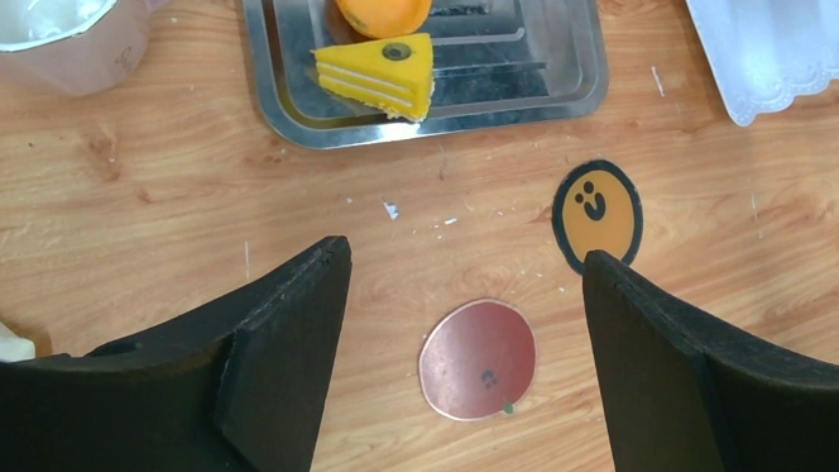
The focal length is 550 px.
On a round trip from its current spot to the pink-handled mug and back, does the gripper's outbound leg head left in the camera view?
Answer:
yes
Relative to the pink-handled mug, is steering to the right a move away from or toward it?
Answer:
away from
